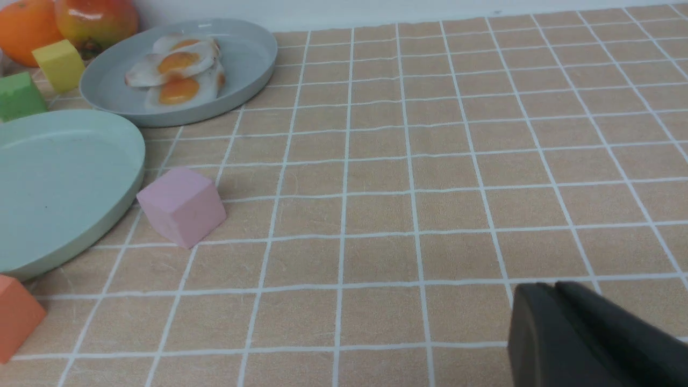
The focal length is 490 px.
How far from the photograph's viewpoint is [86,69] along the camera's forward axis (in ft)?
1.541

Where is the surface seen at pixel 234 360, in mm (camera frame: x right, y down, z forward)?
(-63, 83, 257)

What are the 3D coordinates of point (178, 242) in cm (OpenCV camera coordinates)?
(-11.4, 2.6, 31.8)

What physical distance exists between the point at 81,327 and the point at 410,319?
0.188m

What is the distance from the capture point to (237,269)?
0.302 m

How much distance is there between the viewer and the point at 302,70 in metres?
0.483

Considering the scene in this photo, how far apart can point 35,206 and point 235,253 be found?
168mm

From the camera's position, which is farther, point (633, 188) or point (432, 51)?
point (432, 51)

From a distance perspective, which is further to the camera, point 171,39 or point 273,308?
point 171,39

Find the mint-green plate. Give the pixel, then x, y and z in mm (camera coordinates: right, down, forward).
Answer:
(59,183), at (-227, -15, 377)

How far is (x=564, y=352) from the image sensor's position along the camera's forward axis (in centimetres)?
8.6

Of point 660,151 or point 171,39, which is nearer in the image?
point 660,151

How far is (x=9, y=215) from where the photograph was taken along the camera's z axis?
0.354m

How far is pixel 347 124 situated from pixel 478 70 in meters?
0.143

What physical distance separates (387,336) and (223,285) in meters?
0.105

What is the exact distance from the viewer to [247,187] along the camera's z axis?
357 mm

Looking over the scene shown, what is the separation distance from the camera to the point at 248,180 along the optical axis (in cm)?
36.4

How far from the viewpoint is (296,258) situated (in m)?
0.304
